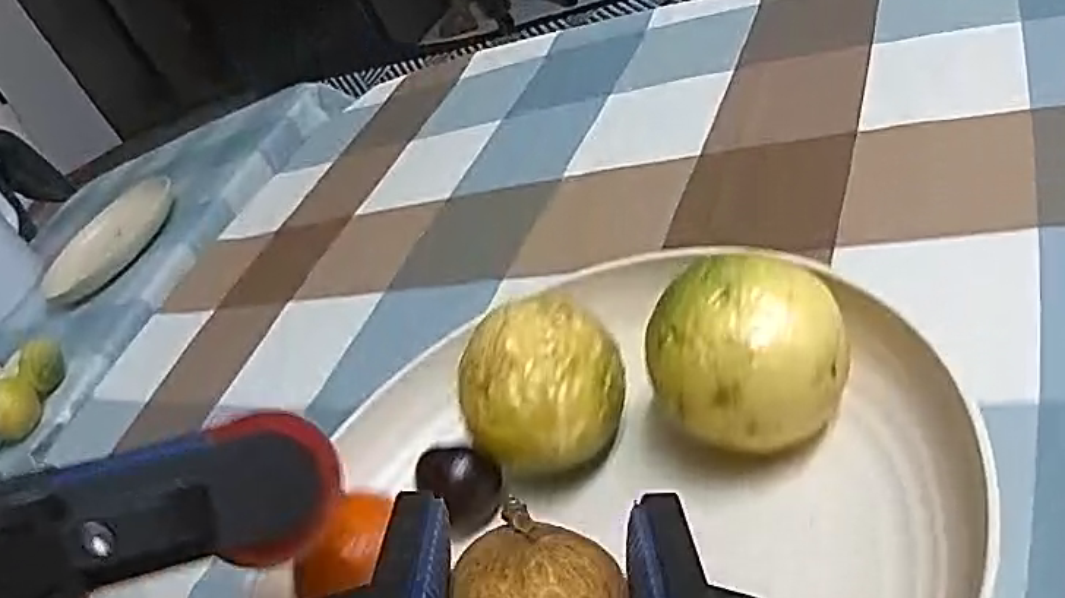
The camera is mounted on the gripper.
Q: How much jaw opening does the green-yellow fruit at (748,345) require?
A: 4.8 centimetres.
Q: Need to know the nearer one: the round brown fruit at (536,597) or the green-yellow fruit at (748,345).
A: The round brown fruit.
